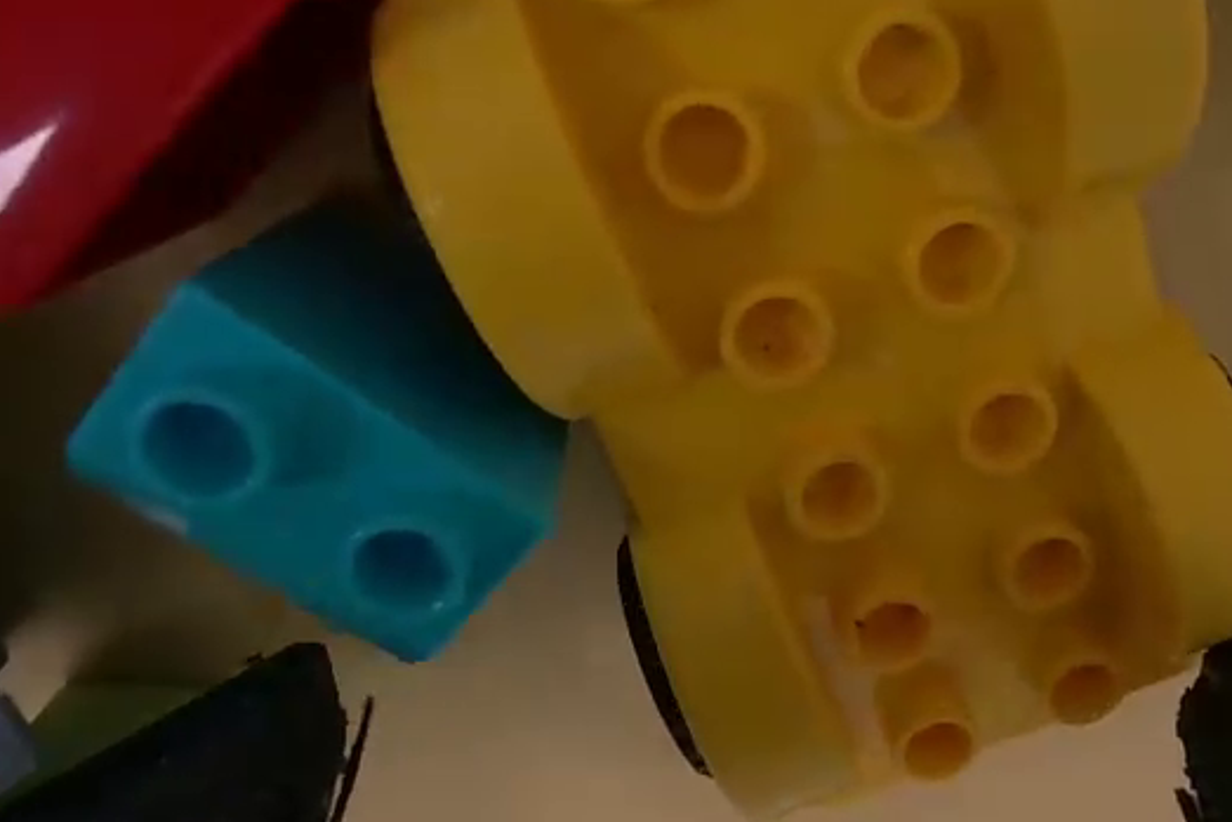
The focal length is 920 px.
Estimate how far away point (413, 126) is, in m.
0.06
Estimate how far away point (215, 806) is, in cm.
7.3
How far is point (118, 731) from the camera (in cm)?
9.6
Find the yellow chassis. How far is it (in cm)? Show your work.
Location: (891, 349)
Endpoints: (530, 397), (1198, 121)
Apparent size = sqrt((1198 - 530)^2 + (397 - 121)^2) = 723 px
Actual size ≈ 5.6 cm
Distance from the camera = focal length * actual size / apparent size = 920 * 5.6 / 723 = 7.1 cm
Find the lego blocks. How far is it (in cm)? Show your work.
Location: (868, 175)
Endpoints: (528, 398), (1196, 122)
Apparent size = sqrt((1196 - 528)^2 + (398 - 122)^2) = 723 px
Actual size ≈ 5.6 cm
Distance from the camera = focal length * actual size / apparent size = 920 * 5.6 / 723 = 7.1 cm
